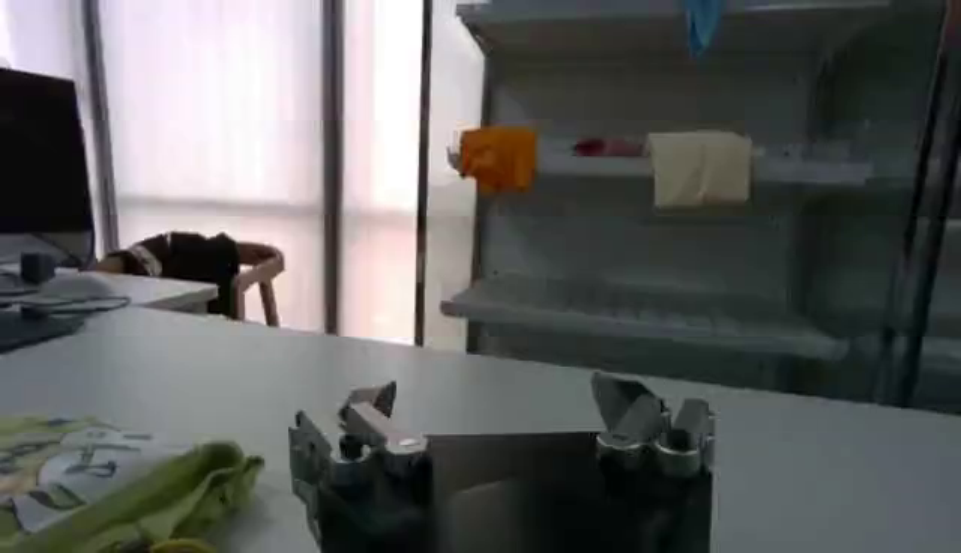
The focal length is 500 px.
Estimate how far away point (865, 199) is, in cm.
117.0
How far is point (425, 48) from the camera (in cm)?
105.5
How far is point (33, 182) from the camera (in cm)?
101.4
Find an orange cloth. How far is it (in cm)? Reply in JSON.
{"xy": [499, 149], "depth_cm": 114.8}
